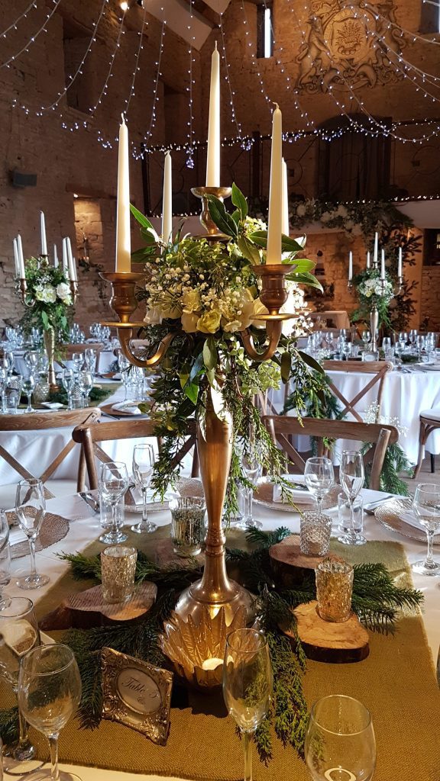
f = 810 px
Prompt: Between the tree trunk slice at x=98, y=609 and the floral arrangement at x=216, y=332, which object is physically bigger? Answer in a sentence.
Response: When the floral arrangement at x=216, y=332 is compared to the tree trunk slice at x=98, y=609, the one with the greater longest dimension is the floral arrangement.

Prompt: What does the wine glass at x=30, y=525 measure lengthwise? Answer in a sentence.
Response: The span of the wine glass at x=30, y=525 along its longest direction is 0.7 feet.

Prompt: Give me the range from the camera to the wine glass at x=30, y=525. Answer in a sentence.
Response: As far as I can tell, the wine glass at x=30, y=525 is 5.2 feet from the camera.

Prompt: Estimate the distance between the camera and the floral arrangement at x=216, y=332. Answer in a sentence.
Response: From the viewpoint of this photo, the floral arrangement at x=216, y=332 is 4.1 feet away.

